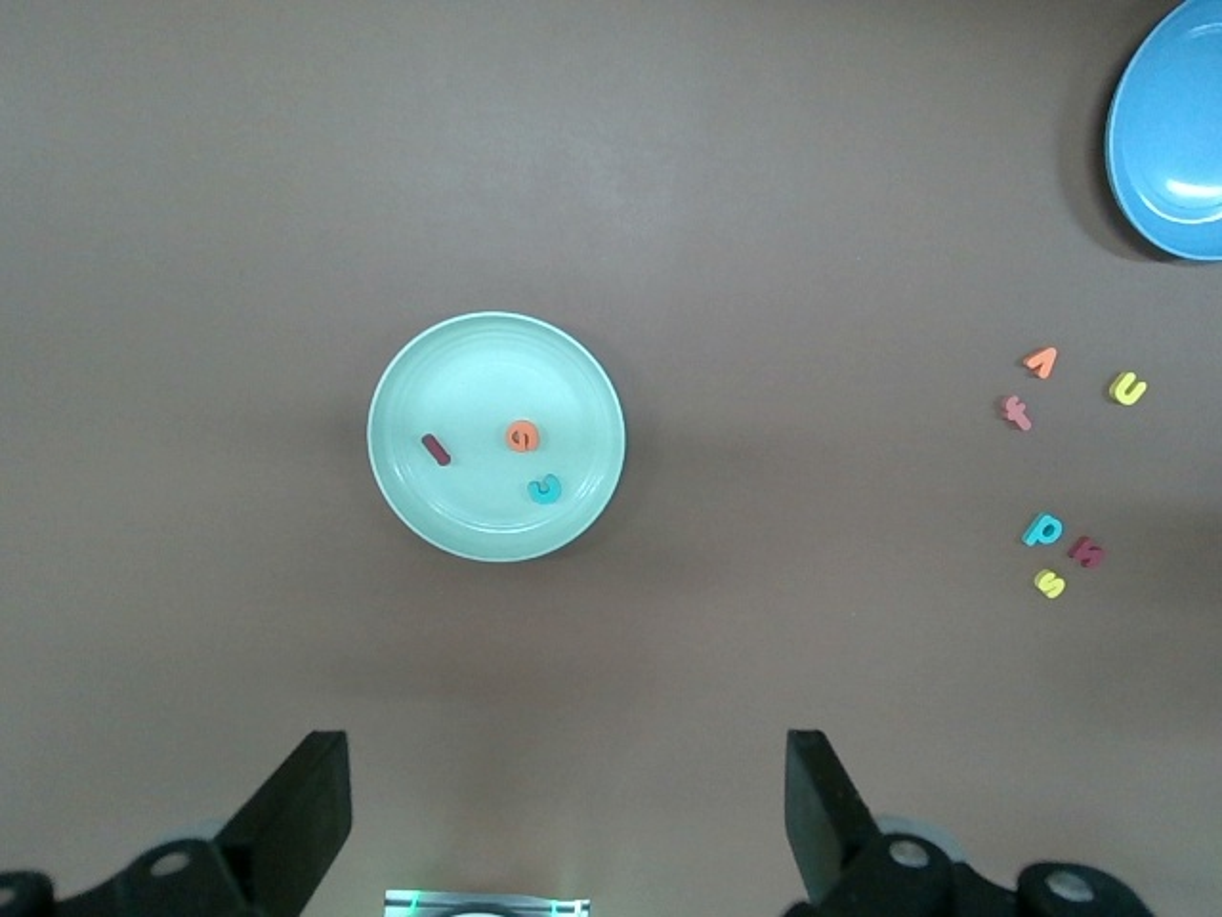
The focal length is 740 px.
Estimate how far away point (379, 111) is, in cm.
53.4
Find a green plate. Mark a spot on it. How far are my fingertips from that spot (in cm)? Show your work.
Where the fingertips would meet: at (570, 746), depth ~ 16.4 cm
Green plate: at (411, 518), depth ~ 58.6 cm
Forward = object depth - fingertip depth = 58.6 - 16.4 = 42.2 cm
Right of the fingertips ~ -15.3 cm
Down from the fingertips ~ -2.1 cm
Distance = sqrt(forward**2 + right**2 + down**2) = sqrt(42.2**2 + (-15.3)**2 + (-2.1)**2) = 44.9 cm
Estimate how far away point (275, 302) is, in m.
0.561
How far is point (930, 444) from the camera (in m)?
0.625
